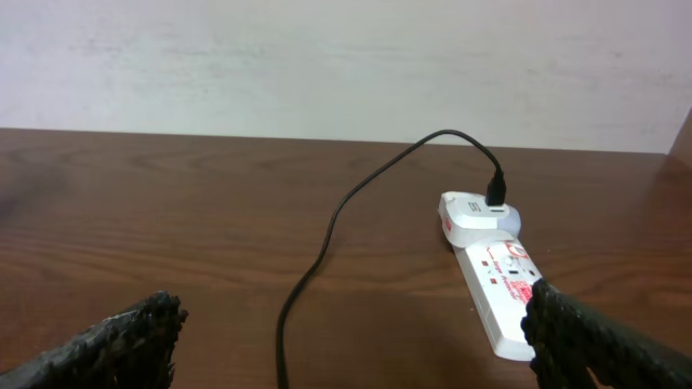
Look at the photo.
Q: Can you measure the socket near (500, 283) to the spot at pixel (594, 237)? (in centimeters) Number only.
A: 18.9
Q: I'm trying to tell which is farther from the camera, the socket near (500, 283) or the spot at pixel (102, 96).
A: spot at pixel (102, 96)
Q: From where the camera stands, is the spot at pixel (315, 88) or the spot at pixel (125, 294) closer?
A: spot at pixel (125, 294)
